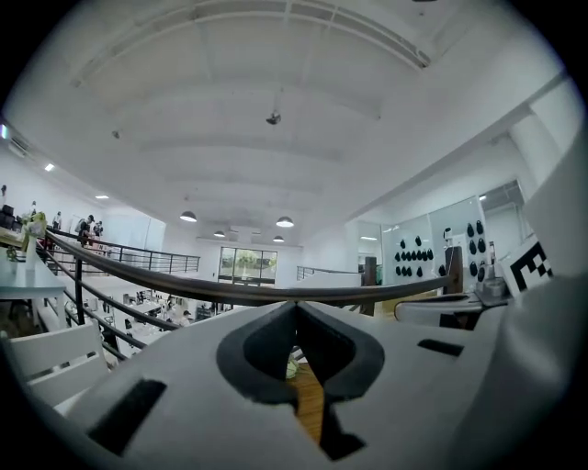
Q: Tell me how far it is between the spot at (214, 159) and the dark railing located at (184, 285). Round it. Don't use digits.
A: three hundred sixty-three centimetres
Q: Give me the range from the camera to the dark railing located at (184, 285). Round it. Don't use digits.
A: forty-five centimetres
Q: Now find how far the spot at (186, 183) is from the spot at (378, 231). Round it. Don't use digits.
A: five hundred ninety-five centimetres
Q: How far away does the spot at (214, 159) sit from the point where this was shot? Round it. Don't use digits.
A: two hundred ninety-seven centimetres
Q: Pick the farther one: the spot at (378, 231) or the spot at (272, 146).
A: the spot at (378, 231)
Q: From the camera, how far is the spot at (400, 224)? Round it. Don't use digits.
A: three hundred thirty-eight centimetres
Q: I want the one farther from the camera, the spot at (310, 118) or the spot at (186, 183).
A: the spot at (186, 183)
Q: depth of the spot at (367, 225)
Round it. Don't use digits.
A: three hundred sixty-six centimetres
